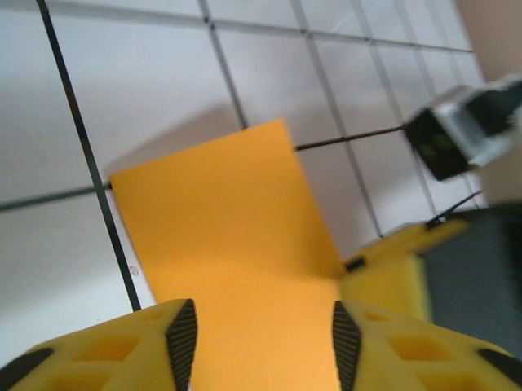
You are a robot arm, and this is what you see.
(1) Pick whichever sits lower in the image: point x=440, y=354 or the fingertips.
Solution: In the image, point x=440, y=354 appears lower than the fingertips.
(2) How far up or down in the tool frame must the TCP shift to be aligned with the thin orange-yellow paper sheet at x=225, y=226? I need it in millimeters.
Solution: Shift 23 mm down.
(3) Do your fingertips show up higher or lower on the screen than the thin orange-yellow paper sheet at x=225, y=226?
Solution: In the photo, the fingertips appear lower than the thin orange-yellow paper sheet at x=225, y=226.
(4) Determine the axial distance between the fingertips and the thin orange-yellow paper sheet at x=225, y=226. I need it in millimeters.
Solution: 86 mm more.
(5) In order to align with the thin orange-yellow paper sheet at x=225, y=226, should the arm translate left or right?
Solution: That's left.
